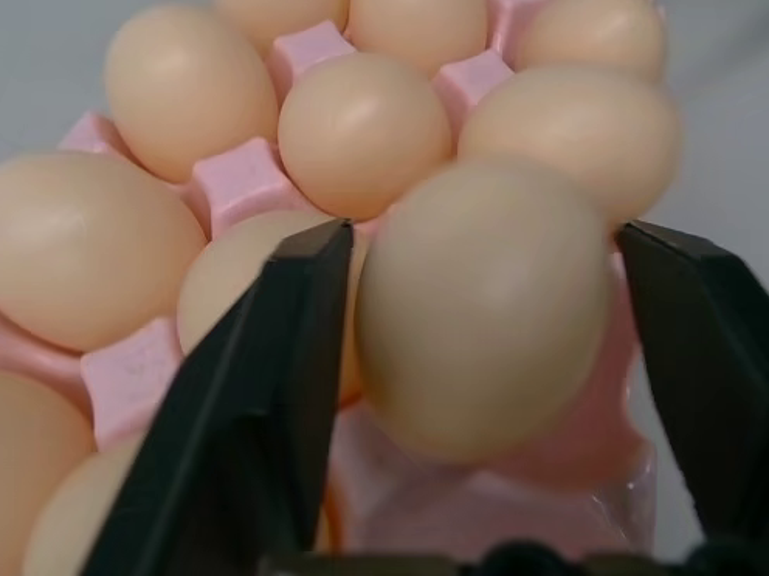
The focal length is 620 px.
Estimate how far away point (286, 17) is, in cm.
16.5
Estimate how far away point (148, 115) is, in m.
0.134
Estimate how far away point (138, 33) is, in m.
0.139
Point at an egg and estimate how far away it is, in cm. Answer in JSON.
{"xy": [81, 246], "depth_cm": 11.1}
